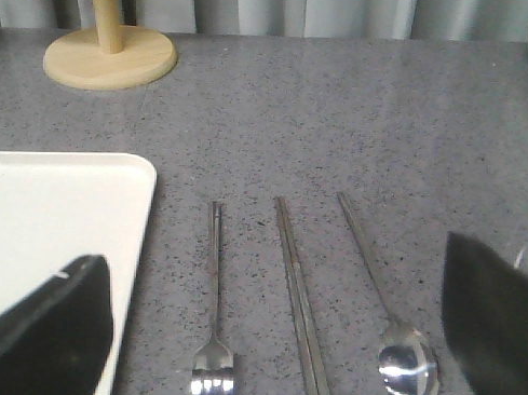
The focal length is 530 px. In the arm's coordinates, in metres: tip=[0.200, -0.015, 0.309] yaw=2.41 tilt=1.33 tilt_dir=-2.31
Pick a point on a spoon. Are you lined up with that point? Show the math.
Spoon: pixel (407, 364)
Going straight down, the gripper lands: below the picture
Offset right in the picture ≈ 0.079 m
Offset up in the picture ≈ 0.113 m
Picture right, in the arm's axes = (cos(yaw), sin(yaw)) = (cos(2.41), sin(2.41)) = (-0.744, 0.668)
Picture up, in the arm's axes = (-sin(yaw), cos(yaw)) = (-0.668, -0.744)
Move = offset right × picture right + offset up × picture up = 0.079 × (-0.744, 0.668) + 0.113 × (-0.668, -0.744) = (-0.134, -0.031) m
Goal = tip + move = (0.200, -0.015) + (-0.134, -0.031) = (0.066, -0.046) m
Distance to move = √((-0.134)² + (-0.031)²) = 0.138 m
Lined up (within 0.02 m)? 0.138 ≥ 0.02, so no
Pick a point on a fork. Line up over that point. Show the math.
Fork: pixel (213, 382)
Going straight down, the gripper lands: below the picture
Offset right in the picture ≈ -0.036 m
Offset up in the picture ≈ 0.094 m
Picture right, in the arm's axes = (cos(yaw), sin(yaw)) = (cos(2.41), sin(2.41)) = (-0.744, 0.668)
Picture up, in the arm's axes = (-sin(yaw), cos(yaw)) = (-0.668, -0.744)
Move = offset right × picture right + offset up × picture up = -0.036 × (-0.744, 0.668) + 0.094 × (-0.668, -0.744) = (-0.036, -0.094) m
Goal = tip + move = (0.200, -0.015) + (-0.036, -0.094) = (0.164, -0.109) m
Distance to move = √((-0.036)² + (-0.094)²) = 0.101 m
Lined up before the move (within 0.02 m)? 0.101 ≥ 0.02, so no
